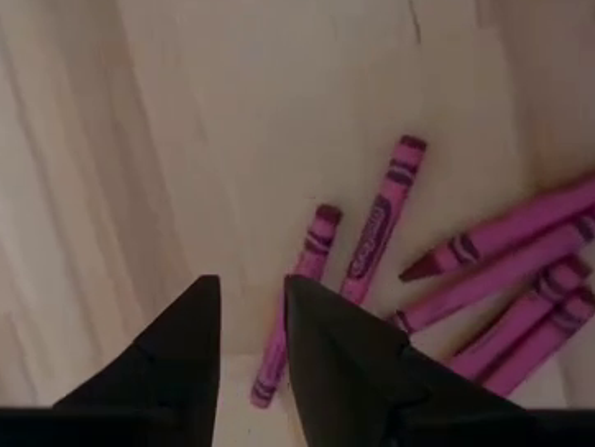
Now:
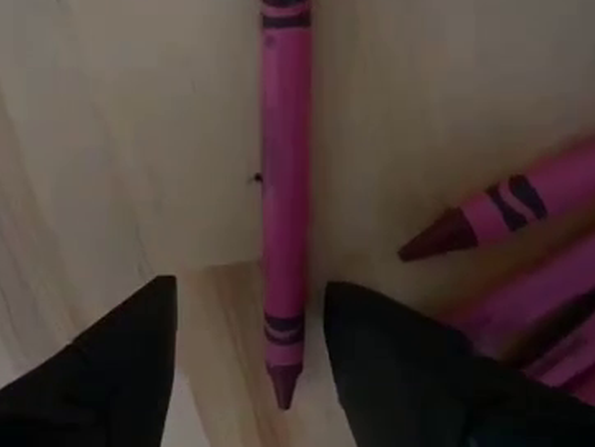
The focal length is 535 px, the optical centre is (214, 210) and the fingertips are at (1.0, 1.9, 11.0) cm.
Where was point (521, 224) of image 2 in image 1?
[465, 261]
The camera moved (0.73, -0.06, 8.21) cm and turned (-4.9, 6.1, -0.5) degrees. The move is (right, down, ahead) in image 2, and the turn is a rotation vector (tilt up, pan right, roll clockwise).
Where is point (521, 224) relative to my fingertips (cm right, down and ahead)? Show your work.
In image 1: (465, 261)
Lens distortion: small
Without the rotation = (465, 261) rotated by (4.9, -6.1, 0.5) degrees = (397, 216)
Shift in x = 397 - 521 = -124 px
Pixels from centre = 397 - 214 = 183 px
Depth = (focal length · move right - pixels from centre · move ahead) / shift = (535 · 0.73 - 183 · 8.21) / (-124) = (390.55 - 1502.43) / (-124) = -1111.88 / (-124) = 9.0 cm
Right of the camera = (x - centre x) · depth / focal length = (521 - 214) · 9.0 / 535 = 5.2 cm
Down from the camera = (y - centre y) · depth / focal length = (224 - 210) · 9.0 / 535 = 0.2 cm
Offset = (right, down, depth) - fingertips = (5.2, 0.2, 9.0) - (1.0, 1.9, 11.0) = (4.2, -1.7, -2.0) cm
Between the fingers? no
